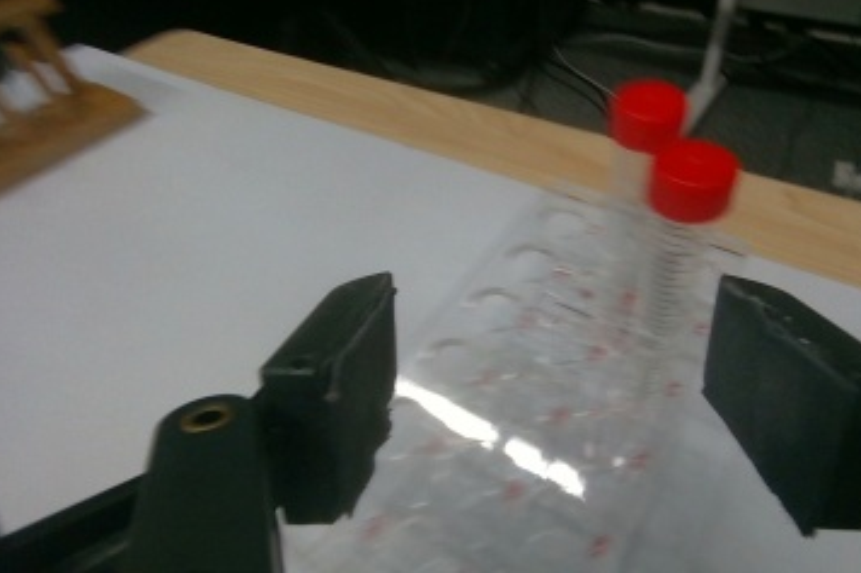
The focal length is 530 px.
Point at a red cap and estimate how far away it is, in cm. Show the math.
Position in the image: (695, 170)
Edges: (652, 171), (731, 191)
Span in the image = √((731 - 652)² + (191 - 171)²) = 81 px
True span ≈ 1.8 cm
Depth = focal length × true span / span in the image = 530 × 1.8 / 81 = 11.8 cm
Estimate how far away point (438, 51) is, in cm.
149.9
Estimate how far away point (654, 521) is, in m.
0.191
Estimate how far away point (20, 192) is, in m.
0.354
